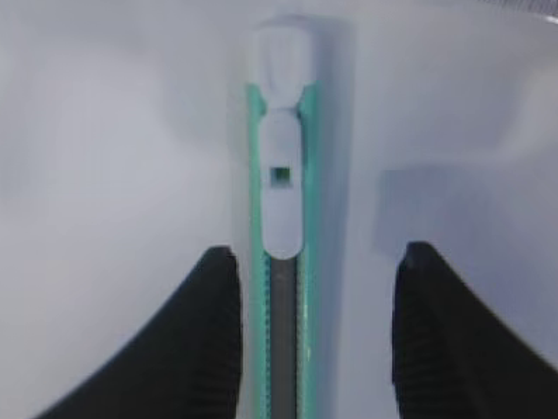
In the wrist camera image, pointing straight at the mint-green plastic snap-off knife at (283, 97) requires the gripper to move up.
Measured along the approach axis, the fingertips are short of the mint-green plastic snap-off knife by 0.035 m.
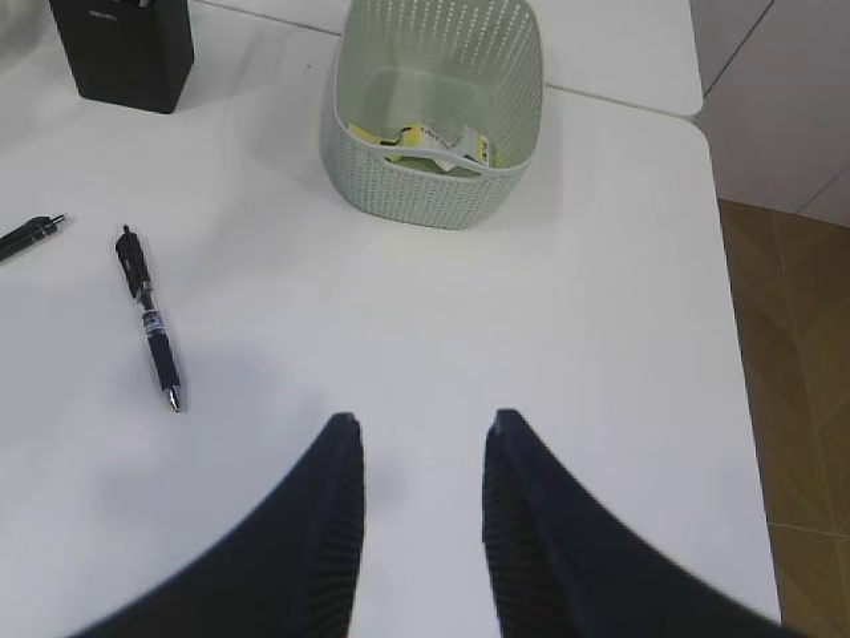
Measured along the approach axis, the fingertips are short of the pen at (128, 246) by 0.336 m.
